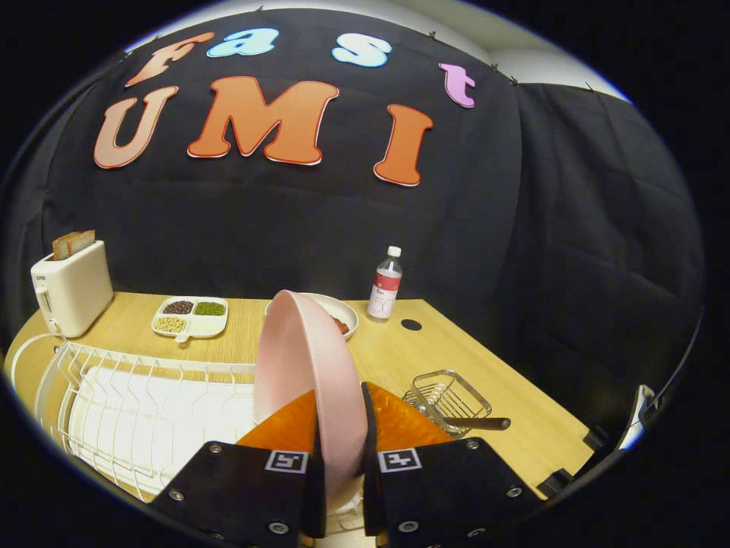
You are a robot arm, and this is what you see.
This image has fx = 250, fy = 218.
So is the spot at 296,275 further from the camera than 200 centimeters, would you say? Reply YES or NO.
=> NO
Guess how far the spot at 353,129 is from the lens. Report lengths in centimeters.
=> approx. 55.6 centimeters
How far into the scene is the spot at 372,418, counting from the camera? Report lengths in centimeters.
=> approx. 9.4 centimeters
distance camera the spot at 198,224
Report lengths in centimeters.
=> approx. 50.8 centimeters
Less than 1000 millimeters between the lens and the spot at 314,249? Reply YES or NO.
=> YES
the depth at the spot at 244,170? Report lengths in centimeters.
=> approx. 50.4 centimeters
